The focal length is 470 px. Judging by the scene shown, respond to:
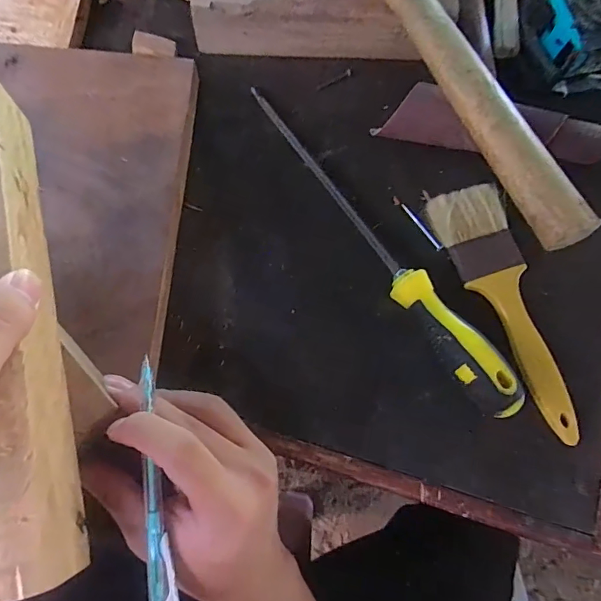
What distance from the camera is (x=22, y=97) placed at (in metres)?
0.311

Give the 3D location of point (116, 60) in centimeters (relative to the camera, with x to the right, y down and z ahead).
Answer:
(-13.1, -17.2, 33.5)

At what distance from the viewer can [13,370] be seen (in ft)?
0.641

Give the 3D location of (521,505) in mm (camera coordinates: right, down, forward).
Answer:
(137, 127, 291)

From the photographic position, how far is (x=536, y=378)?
298 mm

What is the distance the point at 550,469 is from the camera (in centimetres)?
29.3

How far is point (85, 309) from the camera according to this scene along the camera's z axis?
0.283 m

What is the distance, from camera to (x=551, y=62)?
0.350 m

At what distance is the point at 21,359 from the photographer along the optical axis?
0.199m

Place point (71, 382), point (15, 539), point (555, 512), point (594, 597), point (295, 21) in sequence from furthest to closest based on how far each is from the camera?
1. point (594, 597)
2. point (295, 21)
3. point (555, 512)
4. point (71, 382)
5. point (15, 539)

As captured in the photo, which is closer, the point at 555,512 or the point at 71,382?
the point at 71,382

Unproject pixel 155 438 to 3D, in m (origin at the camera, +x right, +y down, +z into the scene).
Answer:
(-0.068, 0.065, 0.220)

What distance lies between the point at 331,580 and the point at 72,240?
563mm

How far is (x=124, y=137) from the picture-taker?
12.49 inches

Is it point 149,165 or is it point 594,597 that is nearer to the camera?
point 149,165

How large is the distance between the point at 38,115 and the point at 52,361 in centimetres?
18.2

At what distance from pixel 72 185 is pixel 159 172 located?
0.181 ft

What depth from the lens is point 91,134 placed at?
314 millimetres

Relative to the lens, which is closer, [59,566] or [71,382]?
[59,566]

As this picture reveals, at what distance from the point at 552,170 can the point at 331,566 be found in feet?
1.906

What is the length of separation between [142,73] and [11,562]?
0.996 ft

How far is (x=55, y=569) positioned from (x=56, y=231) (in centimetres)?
19.2

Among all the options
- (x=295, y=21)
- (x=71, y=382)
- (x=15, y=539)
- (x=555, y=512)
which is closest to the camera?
(x=15, y=539)
